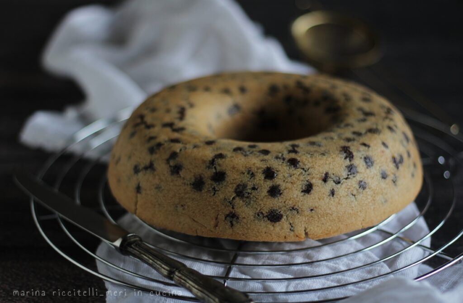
The depth at the chocolate chip cake is 63 cm.
distance from the point at (385, 148) to the chocolate chip cake at (265, 158) is roughly 10 cm
Relative to the camera, the point at (213, 128) sits at a depth of 71 cm.
The depth of the point at (385, 148) is 66 cm.
From the point at (143, 173) to the point at (260, 222) it is 10 cm.
